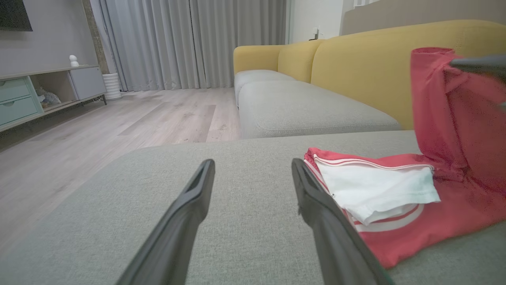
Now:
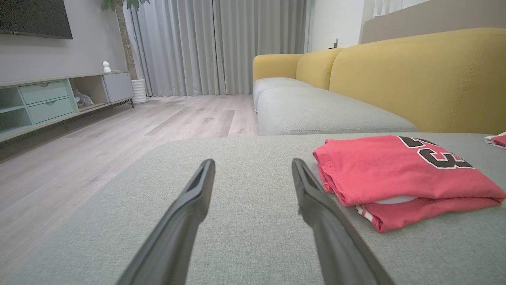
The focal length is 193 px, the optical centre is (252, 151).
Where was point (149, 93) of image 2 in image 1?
[123, 88]
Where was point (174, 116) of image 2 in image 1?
[151, 112]
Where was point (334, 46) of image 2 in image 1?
[315, 38]
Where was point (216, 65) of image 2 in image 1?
[195, 57]
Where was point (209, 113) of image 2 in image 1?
[189, 108]
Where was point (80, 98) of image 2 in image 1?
[44, 96]
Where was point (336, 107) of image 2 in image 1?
[318, 104]
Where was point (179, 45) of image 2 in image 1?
[154, 36]
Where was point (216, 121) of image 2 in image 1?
[195, 117]
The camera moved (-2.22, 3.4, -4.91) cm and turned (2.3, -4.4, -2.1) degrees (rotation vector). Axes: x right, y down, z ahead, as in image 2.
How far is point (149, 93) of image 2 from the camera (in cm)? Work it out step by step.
Match in image 1: (123, 88)
Lens distortion: small
Corrected for the turn = (123, 88) rotated by (-2.3, 4.4, 2.1) degrees = (147, 95)
Disparity in x = 147 - 149 = -2 px, too small to triangulate
Depth ≈ 363.9 cm
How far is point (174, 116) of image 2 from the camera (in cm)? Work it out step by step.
Match in image 1: (151, 112)
Lens distortion: small
Corrected for the turn = (151, 112) rotated by (-2.3, 4.4, 2.1) degrees = (171, 118)
Disparity in x = 171 - 174 = -3 px, too small to triangulate
Depth ≈ 222.1 cm
